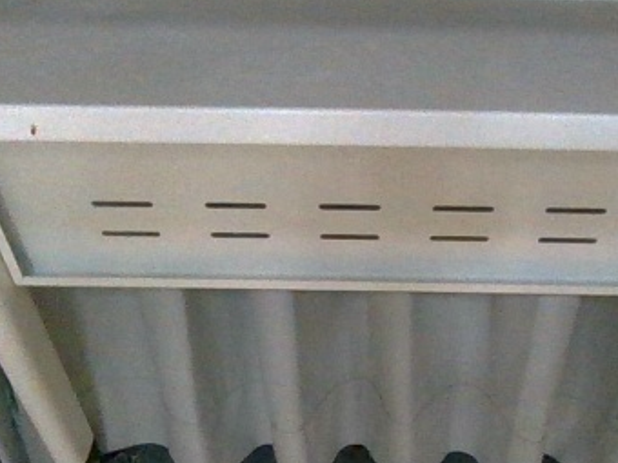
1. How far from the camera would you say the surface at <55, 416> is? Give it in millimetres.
About 651 mm.
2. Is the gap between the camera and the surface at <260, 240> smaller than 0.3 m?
No.
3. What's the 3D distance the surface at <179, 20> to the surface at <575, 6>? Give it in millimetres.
About 279 mm.
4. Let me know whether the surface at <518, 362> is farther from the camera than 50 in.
No.
